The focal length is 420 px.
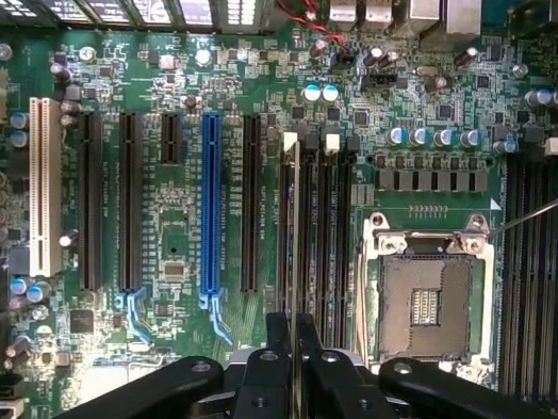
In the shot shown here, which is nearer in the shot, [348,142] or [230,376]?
[230,376]

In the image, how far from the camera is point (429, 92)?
225mm

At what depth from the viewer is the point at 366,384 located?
0.311 feet

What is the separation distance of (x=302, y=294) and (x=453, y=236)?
8.6cm

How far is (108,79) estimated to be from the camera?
0.207 metres

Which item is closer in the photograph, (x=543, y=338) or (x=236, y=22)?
(x=236, y=22)

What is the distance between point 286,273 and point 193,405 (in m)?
0.130

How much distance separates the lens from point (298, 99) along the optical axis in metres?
0.218

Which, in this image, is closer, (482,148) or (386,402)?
(386,402)

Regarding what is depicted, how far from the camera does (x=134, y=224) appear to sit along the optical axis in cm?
20.8

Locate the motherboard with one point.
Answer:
(175,246)

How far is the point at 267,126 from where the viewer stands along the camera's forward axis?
0.713 feet

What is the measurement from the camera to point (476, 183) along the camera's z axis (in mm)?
225

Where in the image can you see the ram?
[293,258]

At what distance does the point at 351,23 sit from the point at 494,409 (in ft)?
0.584

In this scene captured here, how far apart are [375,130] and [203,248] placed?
109mm

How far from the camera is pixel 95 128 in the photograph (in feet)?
0.652

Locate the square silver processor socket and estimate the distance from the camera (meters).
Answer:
(430,300), 0.231 meters

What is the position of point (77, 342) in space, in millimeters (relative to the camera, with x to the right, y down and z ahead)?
(-105, 70, 214)

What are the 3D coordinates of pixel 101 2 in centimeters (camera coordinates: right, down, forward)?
(-7.8, -9.1, 17.8)
